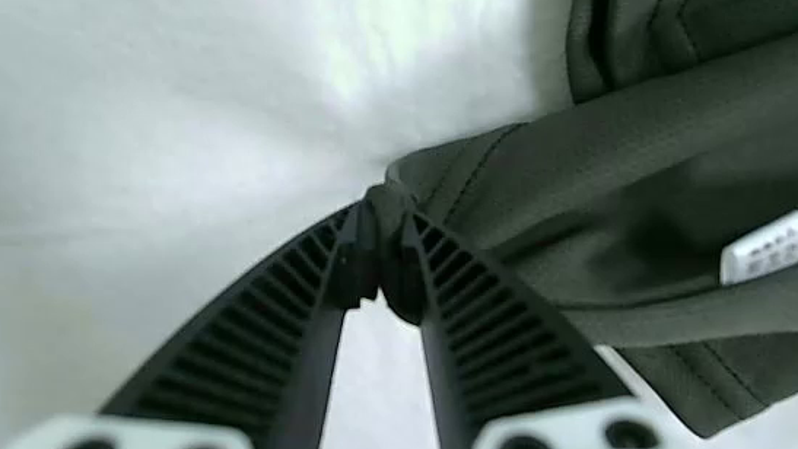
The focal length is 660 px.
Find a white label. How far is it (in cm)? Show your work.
Position in the image: (763, 251)
Opposite edges: (754, 230), (775, 272)
Span in the image = √((775 − 754)² + (272 − 230)²) = 47 px
Actual span ≈ 1.0 cm
Depth = focal length × actual span ÷ span in the image = 660 × 1.0 ÷ 47 = 14.0 cm
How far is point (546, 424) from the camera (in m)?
0.073
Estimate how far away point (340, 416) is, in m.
0.186
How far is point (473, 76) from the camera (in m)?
0.146
